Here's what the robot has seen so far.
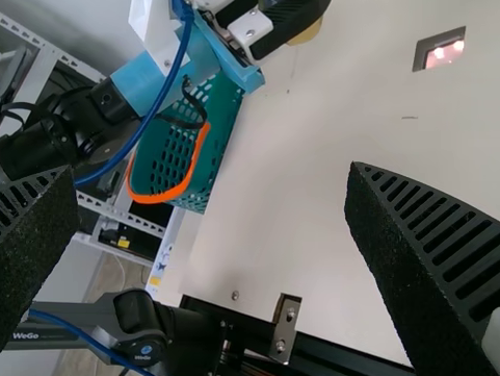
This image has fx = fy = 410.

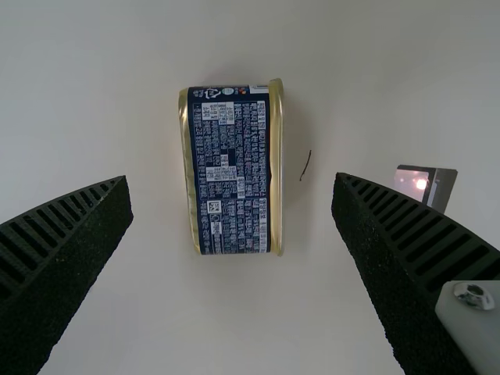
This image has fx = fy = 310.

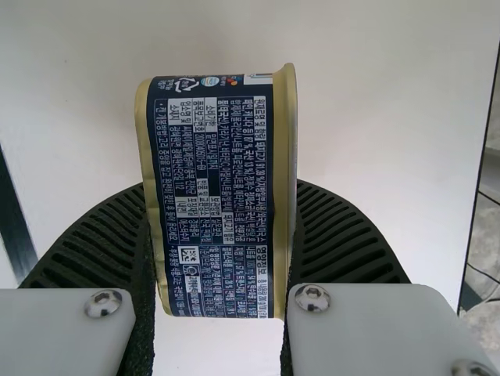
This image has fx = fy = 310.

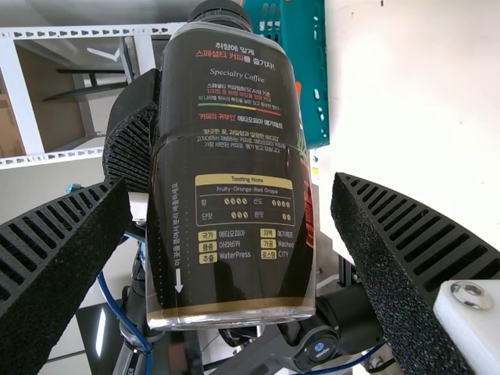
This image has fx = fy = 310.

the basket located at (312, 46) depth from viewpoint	49 cm.
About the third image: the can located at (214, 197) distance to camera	9 cm.
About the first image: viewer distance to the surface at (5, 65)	127 cm.
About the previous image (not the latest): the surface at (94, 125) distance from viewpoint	19 cm.
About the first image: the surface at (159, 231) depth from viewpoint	145 cm.
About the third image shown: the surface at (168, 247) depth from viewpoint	10 cm.
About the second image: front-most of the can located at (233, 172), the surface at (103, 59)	The can located at (233, 172).
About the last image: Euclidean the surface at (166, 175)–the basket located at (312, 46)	48 cm.
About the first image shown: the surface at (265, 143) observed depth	71 cm.
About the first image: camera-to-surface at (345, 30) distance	67 cm.
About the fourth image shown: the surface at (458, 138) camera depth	30 cm.
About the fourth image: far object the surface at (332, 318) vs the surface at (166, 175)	The surface at (332, 318).
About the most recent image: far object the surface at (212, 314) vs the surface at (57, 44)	The surface at (57, 44).
